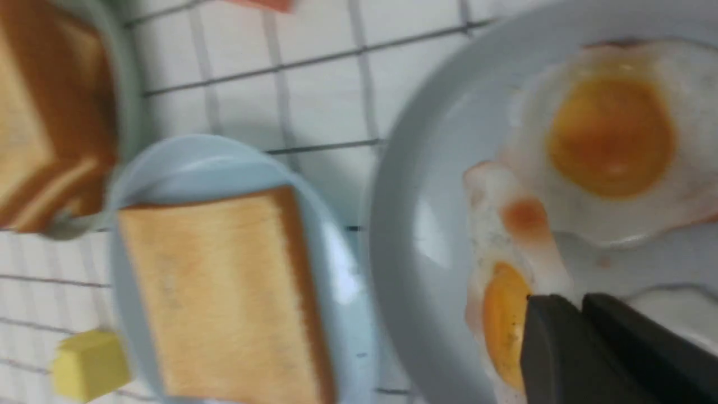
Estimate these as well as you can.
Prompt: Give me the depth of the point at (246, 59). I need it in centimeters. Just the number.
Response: 25

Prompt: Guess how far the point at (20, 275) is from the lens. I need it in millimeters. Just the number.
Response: 407

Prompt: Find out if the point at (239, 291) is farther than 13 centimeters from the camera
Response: Yes.

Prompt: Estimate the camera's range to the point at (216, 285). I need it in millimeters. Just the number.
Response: 265

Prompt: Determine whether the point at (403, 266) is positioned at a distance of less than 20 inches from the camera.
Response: Yes.

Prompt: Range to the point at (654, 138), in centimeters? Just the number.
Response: 16

